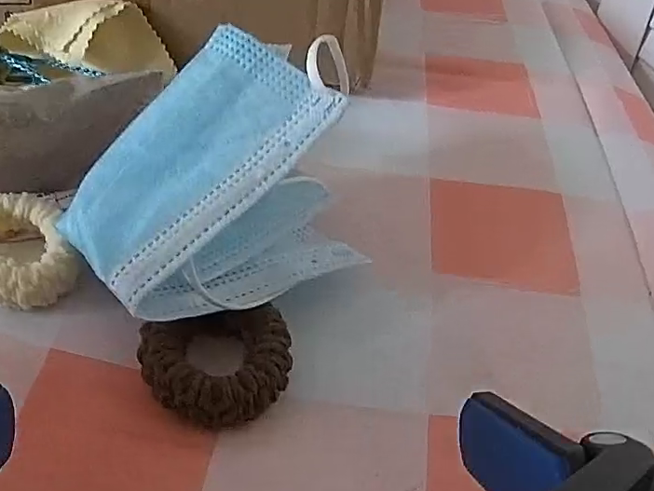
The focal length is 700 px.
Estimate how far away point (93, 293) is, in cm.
21.7
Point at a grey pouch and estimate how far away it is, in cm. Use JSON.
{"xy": [42, 143], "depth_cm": 22.5}
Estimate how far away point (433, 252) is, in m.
0.237
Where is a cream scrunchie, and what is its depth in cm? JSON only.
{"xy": [17, 285], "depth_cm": 20.3}
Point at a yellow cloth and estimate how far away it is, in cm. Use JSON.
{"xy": [100, 33], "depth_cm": 27.7}
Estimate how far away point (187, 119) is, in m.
0.206
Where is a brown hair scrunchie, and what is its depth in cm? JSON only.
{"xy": [218, 402], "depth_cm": 17.7}
